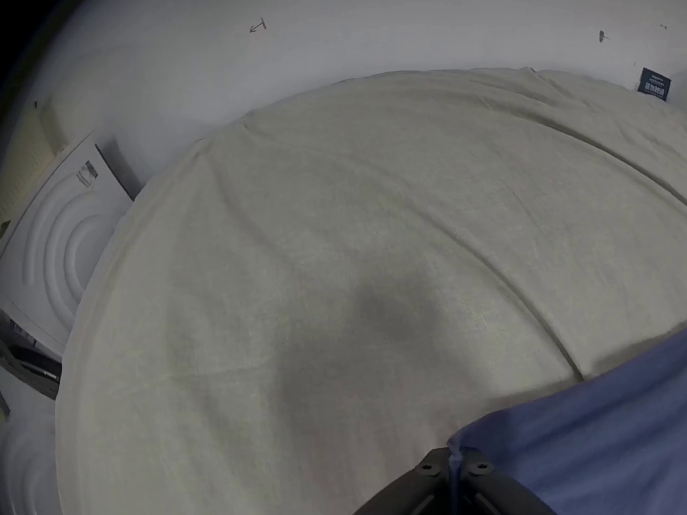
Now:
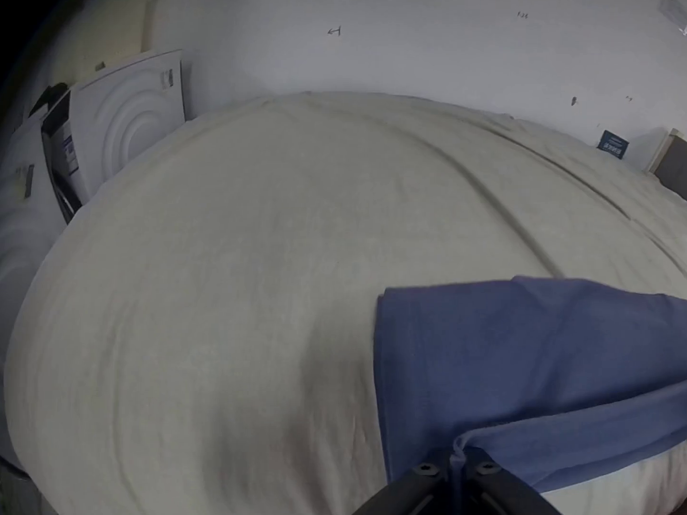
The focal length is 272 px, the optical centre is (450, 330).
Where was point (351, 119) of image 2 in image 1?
[294, 176]
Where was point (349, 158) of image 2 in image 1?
[301, 379]
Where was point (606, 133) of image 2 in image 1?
[645, 71]
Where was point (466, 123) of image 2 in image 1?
[493, 111]
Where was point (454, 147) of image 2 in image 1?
[510, 215]
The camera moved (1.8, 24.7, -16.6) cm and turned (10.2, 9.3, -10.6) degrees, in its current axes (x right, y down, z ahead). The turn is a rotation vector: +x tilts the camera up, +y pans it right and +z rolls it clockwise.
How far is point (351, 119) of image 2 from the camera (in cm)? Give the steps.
In image 1: (294, 176)
Lens distortion: too large to triangulate
Estimated depth ≈ 38.8 cm
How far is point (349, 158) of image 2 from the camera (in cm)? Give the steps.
In image 1: (301, 379)
Lens distortion: too large to triangulate
Estimated depth ≈ 28.0 cm
